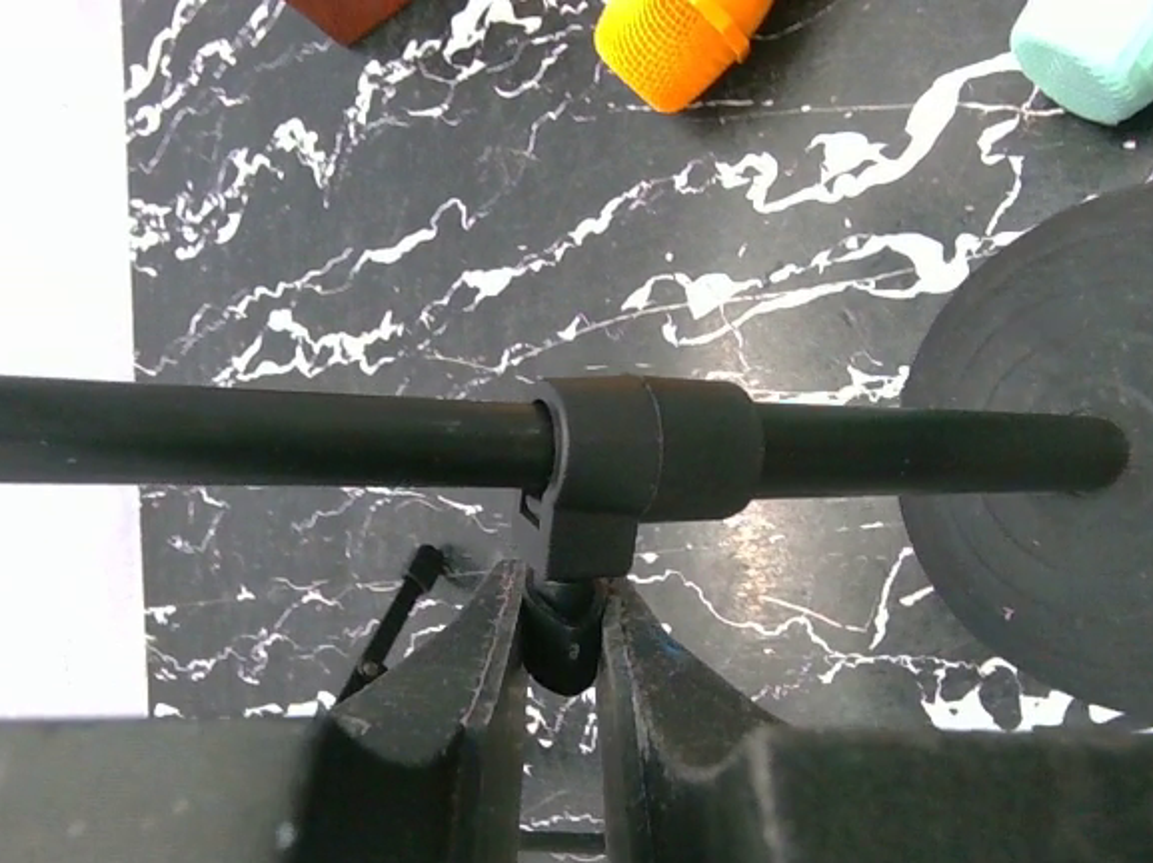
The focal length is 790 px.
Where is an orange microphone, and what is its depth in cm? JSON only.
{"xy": [670, 48], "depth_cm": 25.1}
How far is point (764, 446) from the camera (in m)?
0.12
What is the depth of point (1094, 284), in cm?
17.4
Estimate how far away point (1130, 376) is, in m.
0.16
